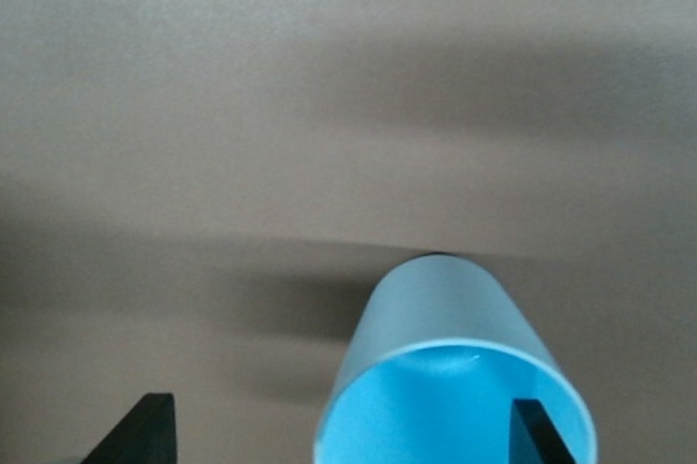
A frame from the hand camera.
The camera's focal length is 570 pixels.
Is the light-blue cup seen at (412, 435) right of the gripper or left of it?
right
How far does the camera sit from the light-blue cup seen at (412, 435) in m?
0.208
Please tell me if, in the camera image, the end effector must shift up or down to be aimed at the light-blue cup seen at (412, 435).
down
